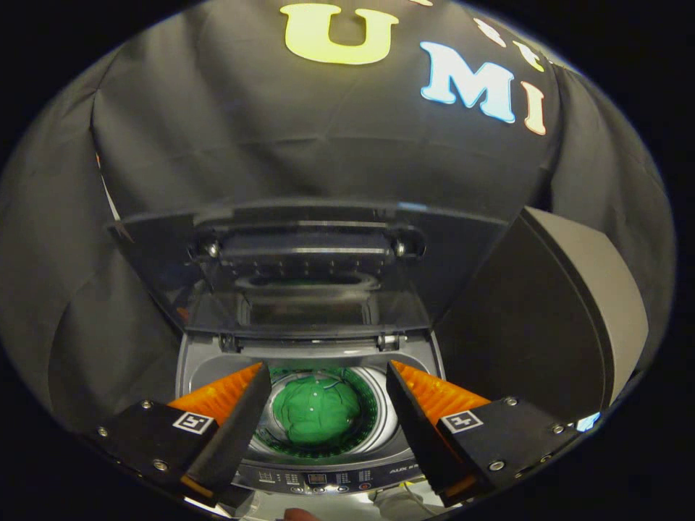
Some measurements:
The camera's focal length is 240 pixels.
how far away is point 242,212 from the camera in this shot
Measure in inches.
approx. 6.4 inches
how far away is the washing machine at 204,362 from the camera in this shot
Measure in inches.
approx. 10.2 inches
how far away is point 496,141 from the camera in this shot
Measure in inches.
approx. 23.4 inches
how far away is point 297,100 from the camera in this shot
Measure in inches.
approx. 17.3 inches
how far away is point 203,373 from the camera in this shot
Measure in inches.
approx. 9.9 inches
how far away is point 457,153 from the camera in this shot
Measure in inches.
approx. 24.8 inches
